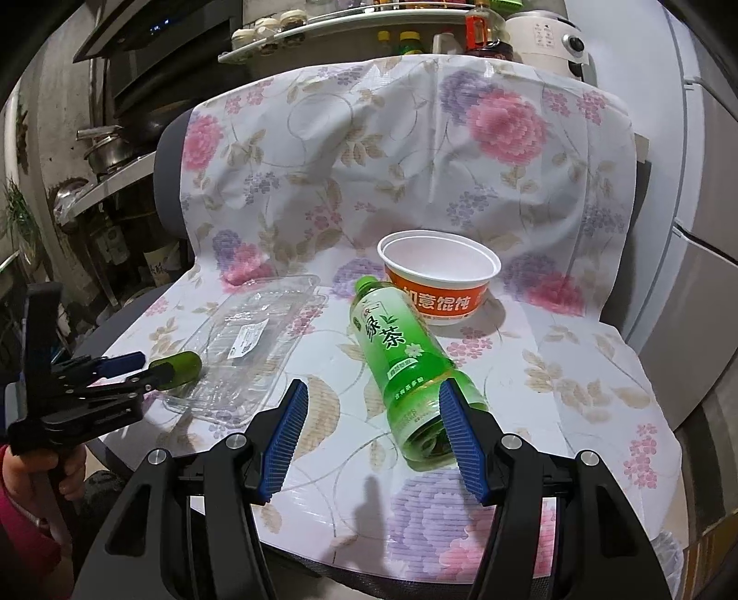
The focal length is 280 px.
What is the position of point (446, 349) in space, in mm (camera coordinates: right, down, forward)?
(80, 37, 297)

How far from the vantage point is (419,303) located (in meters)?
0.299

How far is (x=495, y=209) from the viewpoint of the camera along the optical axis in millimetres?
334

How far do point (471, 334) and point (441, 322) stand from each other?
0.135 feet

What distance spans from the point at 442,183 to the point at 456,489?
34.1 centimetres

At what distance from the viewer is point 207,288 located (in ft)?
1.472

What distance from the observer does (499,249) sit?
0.362 meters

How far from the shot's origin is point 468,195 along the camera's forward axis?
13.15 inches

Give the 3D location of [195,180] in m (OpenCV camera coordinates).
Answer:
(-0.317, -0.242, 0.397)

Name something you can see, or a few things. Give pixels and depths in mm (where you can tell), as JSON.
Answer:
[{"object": "floral cover", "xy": [406, 138], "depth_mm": 316}, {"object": "stub", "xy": [177, 364], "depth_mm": 234}, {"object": "white appliance", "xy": [548, 33]}, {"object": "green tea bottle", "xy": [406, 364], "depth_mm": 196}]

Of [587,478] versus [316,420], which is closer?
[587,478]

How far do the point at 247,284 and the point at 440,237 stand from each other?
31.5cm

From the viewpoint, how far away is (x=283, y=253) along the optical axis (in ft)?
1.389

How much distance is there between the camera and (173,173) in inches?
15.91

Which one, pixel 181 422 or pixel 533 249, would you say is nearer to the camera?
pixel 181 422

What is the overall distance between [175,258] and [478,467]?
3.691ft

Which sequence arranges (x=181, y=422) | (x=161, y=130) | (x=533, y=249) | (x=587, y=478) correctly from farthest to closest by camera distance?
(x=161, y=130) → (x=533, y=249) → (x=181, y=422) → (x=587, y=478)

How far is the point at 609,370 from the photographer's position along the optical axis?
0.766 ft
